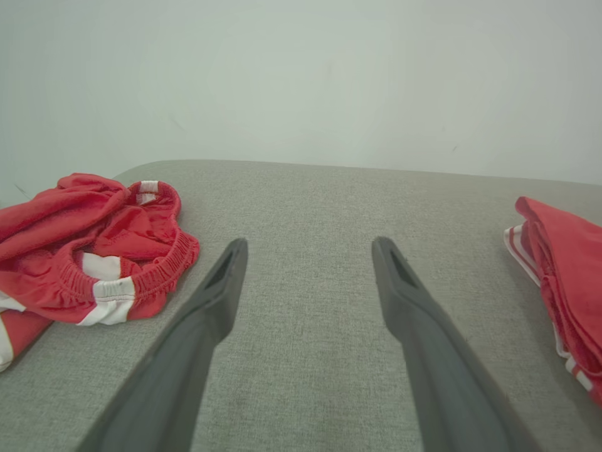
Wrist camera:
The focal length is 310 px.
[request] Looking at this photo, what's the depth of the surface at <461, 132>?
[reply] 24.2 in
[request] Let me know the depth of the surface at <555, 199>.
[reply] 14.9 in
[request] What is the distance between the camera and the surface at <394, 17>?
[reply] 21.0 in
[request] Which object has the greater depth, the surface at <488, 197> or the surface at <114, 94>?
[reply] the surface at <114, 94>
[request] Range to the surface at <85, 48>?
[reply] 23.7 in
[request] The surface at <508, 240> is less than 4.9 in from camera, true?
[reply] nope
